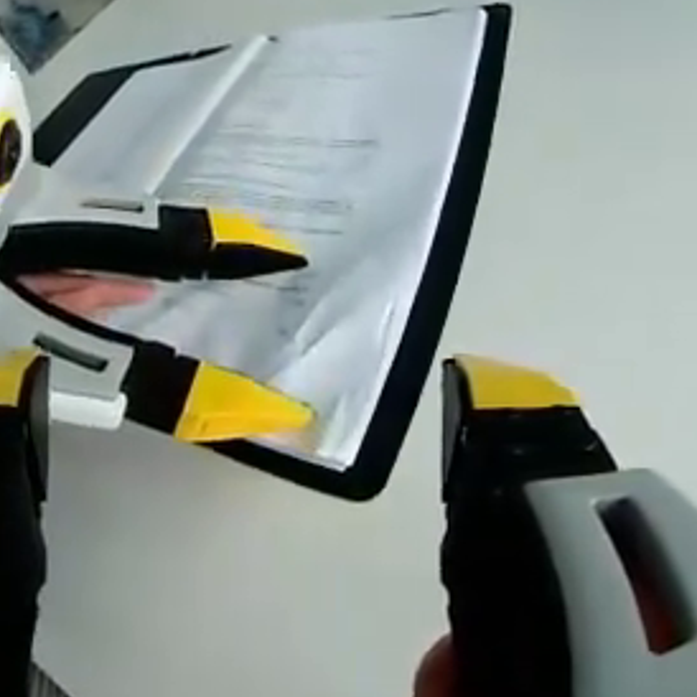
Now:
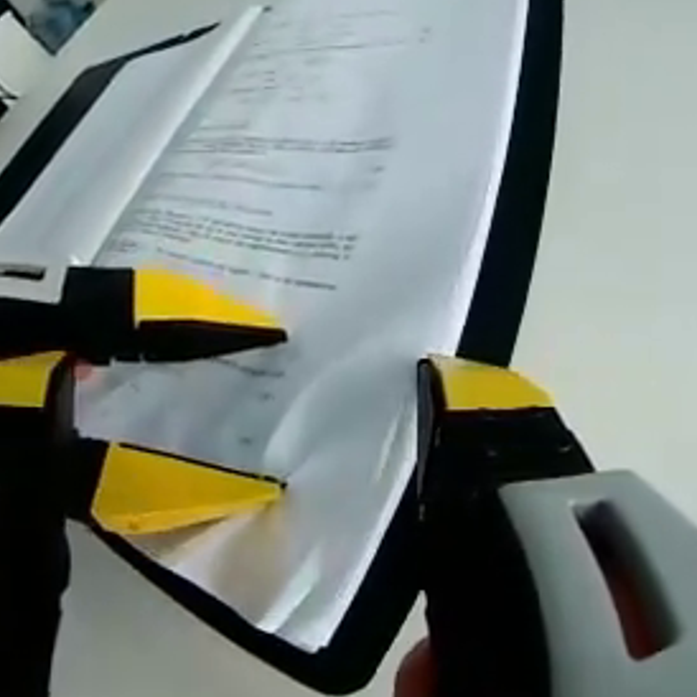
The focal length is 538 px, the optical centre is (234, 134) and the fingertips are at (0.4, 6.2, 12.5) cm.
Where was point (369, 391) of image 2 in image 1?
[366, 295]
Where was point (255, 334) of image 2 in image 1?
[288, 259]
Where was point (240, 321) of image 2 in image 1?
[279, 248]
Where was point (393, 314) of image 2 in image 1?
[379, 250]
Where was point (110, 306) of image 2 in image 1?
[192, 233]
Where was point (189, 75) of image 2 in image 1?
[207, 85]
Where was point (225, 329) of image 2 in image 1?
[268, 253]
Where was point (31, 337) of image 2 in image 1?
[125, 256]
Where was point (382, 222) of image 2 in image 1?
[370, 194]
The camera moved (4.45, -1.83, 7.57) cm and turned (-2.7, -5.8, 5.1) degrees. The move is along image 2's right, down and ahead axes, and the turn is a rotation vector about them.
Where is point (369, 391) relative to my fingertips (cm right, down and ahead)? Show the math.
Match in image 1: (366, 295)
Lens distortion: too large to triangulate
Depth ≈ 12.5 cm
Right of the camera ≈ 3.5 cm
Down from the camera ≈ 6.7 cm
Offset = (right, down, depth) - fingertips = (3.5, 6.7, 12.5) - (0.4, 6.2, 12.5) = (3.1, 0.5, 0.0) cm
Between the fingers? maybe
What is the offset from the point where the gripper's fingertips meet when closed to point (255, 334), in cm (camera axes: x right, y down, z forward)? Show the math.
Match in image 1: (288, 259)
Lens distortion: small
Corrected for the turn = (288, 259) rotated by (2.7, 5.8, -5.1) degrees = (353, 227)
Shift in y = 227 - 334 = -107 px
Pixels from centre = 227 - 134 = 93 px
Depth = (focal length * move down - pixels from centre * move ahead) / shift = (538 * (-1.83) - 93 * 7.57) / (-107) = (-984.54 - 704.01) / (-107) = -1688.55 / (-107) = 15.8 cm
Right of the camera ≈ 0.7 cm
Down from the camera ≈ 6.2 cm
Offset = (right, down, depth) - fingertips = (0.7, 6.2, 15.8) - (0.4, 6.2, 12.5) = (0.3, 0.0, 3.3) cm
Between the fingers? no
